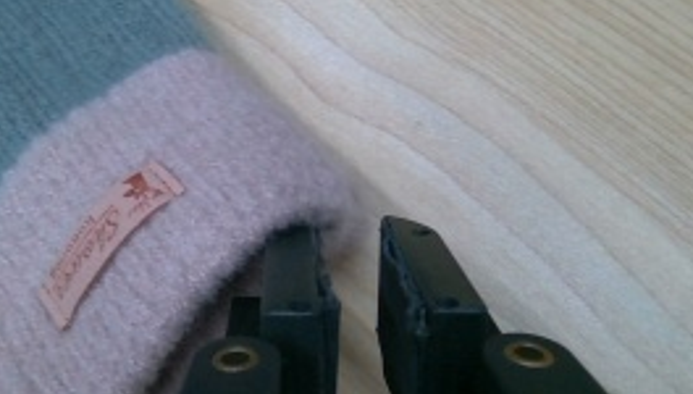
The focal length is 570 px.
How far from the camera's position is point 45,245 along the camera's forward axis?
98 mm

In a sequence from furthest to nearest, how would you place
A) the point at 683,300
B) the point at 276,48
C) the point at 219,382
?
the point at 276,48 → the point at 683,300 → the point at 219,382

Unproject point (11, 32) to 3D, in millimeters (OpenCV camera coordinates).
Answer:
(-86, -42, 142)

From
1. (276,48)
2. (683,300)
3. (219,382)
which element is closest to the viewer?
(219,382)

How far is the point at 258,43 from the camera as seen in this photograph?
153 mm

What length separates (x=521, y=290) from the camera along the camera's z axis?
131 millimetres

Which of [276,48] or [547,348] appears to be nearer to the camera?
[547,348]

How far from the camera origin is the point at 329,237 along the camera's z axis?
0.327ft

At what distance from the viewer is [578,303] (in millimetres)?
130

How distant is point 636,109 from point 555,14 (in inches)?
1.27

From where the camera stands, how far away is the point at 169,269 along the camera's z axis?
9.3 centimetres

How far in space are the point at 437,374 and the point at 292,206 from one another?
0.109 feet

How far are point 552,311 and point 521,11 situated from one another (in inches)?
3.08

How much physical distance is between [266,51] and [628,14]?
94 mm

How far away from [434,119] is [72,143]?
84mm

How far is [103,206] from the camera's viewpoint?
98mm

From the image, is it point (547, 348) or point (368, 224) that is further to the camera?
point (368, 224)

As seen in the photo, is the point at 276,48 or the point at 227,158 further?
the point at 276,48

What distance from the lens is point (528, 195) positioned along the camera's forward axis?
138mm

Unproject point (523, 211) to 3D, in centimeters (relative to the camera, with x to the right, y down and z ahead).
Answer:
(4.1, 0.4, 13.7)

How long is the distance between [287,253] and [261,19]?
94mm

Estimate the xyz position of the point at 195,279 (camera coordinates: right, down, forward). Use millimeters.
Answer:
(-24, 13, 90)

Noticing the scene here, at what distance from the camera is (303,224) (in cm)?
8.9
